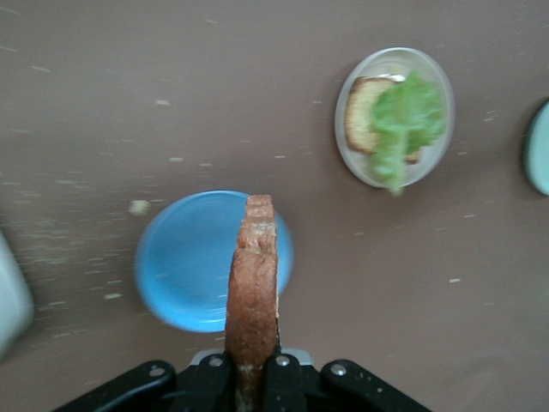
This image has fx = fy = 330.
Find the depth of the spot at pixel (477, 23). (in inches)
Along the camera's viewing axis, the spot at pixel (477, 23) is 20.4 in out.

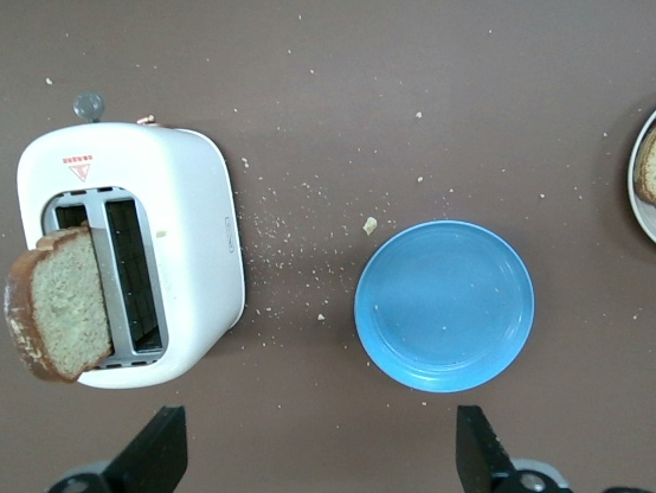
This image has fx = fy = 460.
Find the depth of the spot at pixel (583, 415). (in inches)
Along the camera's viewing axis, the spot at pixel (583, 415) is 21.2 in out.

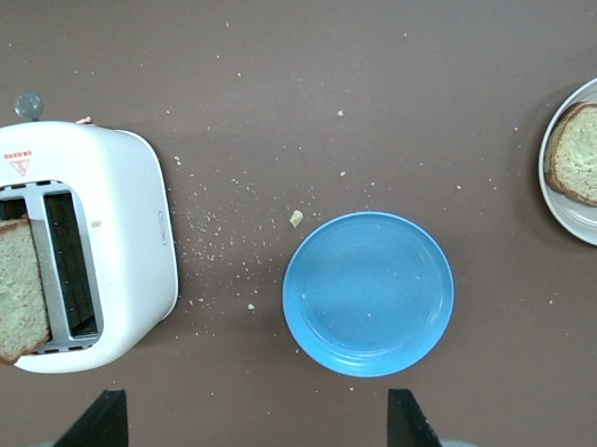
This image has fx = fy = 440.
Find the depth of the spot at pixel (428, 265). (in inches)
Along the camera's viewing axis, the spot at pixel (428, 265) is 20.6 in out.

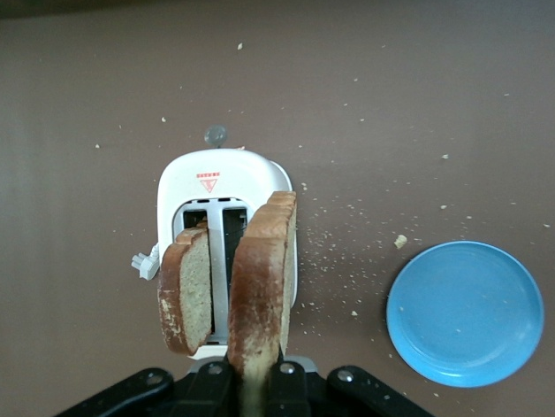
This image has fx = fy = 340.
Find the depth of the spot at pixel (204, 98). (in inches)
Along the camera's viewing axis, the spot at pixel (204, 98) is 20.0 in out.

